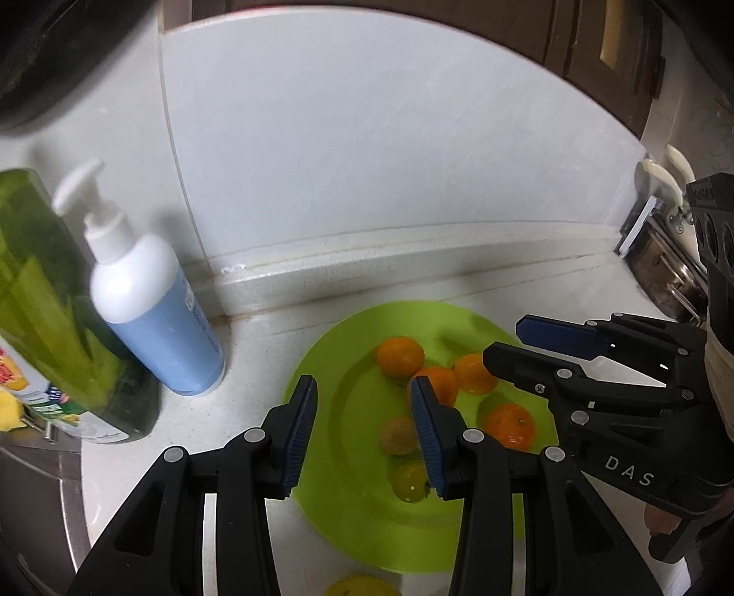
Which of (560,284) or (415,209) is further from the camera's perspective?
(560,284)

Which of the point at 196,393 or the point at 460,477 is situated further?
the point at 196,393

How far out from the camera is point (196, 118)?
122mm

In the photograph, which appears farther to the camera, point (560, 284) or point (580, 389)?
point (560, 284)

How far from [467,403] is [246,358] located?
0.188 meters

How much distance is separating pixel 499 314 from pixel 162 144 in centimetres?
33.7

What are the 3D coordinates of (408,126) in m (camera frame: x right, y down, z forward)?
(0.034, -0.138, 0.175)

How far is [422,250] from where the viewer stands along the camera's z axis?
265mm

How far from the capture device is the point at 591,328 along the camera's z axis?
11.7 centimetres

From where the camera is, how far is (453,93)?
158 mm

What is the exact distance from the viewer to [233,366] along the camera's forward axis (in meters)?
0.219

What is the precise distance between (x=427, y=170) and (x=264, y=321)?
198 mm

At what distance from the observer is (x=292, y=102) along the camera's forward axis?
13.9 centimetres

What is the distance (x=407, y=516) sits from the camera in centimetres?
15.0

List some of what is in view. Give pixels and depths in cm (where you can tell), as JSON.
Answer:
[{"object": "green bottle", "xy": [51, 294]}, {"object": "pale brownish fruit", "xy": [397, 434], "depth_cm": 16.8}, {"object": "lime green plate", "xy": [321, 394]}, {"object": "yellow-green fruit", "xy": [411, 480], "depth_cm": 14.7}, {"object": "yellow fruit", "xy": [358, 587]}, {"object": "metal pot", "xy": [661, 271]}]

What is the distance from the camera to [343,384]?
0.677 ft

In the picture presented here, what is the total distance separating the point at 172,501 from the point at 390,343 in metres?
0.179

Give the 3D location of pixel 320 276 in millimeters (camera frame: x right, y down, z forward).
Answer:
(-39, -32, 250)
